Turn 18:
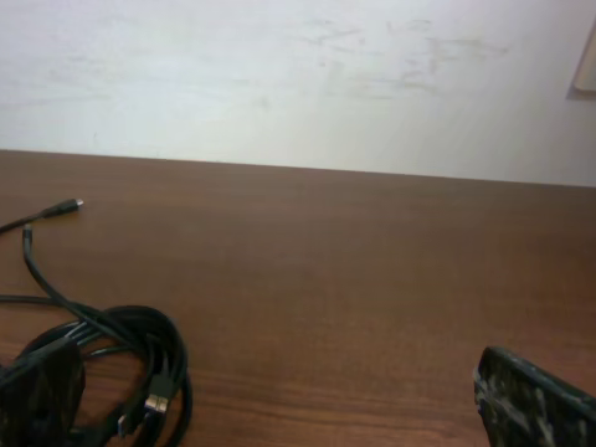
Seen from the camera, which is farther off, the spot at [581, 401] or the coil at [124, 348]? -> The coil at [124, 348]
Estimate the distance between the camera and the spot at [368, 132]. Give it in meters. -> Approximately 0.608 metres
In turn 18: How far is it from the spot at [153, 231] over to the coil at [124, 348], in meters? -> Approximately 0.180 metres
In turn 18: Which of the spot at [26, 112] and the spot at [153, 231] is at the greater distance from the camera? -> The spot at [26, 112]
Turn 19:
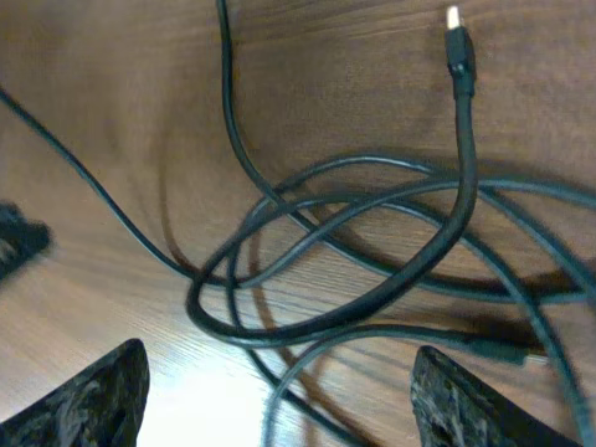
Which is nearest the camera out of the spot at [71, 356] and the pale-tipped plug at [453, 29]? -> The pale-tipped plug at [453, 29]
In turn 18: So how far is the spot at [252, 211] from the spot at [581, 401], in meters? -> Approximately 0.456 metres
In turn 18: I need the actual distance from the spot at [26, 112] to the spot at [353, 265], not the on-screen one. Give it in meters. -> Approximately 0.564 metres
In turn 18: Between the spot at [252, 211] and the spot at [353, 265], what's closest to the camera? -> The spot at [353, 265]
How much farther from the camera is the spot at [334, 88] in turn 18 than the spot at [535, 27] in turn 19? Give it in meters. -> 0.415 metres
